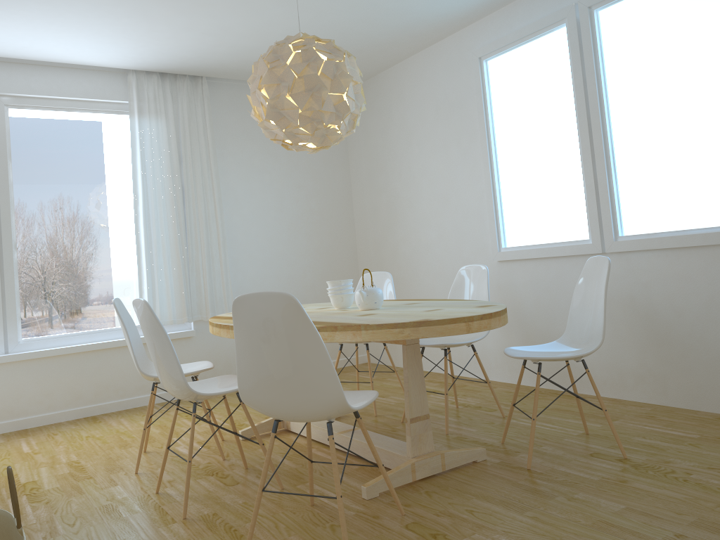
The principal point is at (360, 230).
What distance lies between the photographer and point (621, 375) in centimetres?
379

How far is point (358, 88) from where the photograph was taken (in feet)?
10.7

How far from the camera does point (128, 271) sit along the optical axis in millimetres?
5068

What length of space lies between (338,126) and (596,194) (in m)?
1.71

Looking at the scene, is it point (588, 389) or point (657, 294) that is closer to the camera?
point (657, 294)

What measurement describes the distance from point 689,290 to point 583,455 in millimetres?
1206

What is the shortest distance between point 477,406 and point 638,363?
1.00m

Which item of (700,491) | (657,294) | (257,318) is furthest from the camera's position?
(657,294)

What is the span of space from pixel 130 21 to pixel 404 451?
10.6ft

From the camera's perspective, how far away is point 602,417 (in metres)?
3.45

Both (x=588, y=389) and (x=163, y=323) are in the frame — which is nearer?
(x=588, y=389)

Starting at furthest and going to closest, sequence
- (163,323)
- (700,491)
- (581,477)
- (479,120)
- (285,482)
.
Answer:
1. (163,323)
2. (479,120)
3. (285,482)
4. (581,477)
5. (700,491)

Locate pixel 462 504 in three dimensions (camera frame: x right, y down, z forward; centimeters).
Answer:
(40, 106, 241)

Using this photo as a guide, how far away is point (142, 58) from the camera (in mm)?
4827

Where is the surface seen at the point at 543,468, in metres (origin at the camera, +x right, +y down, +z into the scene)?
(0.80, 1.04, 2.73)

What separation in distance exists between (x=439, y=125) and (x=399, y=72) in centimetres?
75

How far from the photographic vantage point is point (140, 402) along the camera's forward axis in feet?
16.2

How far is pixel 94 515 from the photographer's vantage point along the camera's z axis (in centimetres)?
265

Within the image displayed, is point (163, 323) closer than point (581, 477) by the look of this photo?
No

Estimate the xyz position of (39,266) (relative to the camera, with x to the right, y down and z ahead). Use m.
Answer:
(-2.43, 0.27, 4.72)

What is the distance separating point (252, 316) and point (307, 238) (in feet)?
12.6

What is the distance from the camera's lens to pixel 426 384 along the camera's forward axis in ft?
15.7

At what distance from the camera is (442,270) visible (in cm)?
513
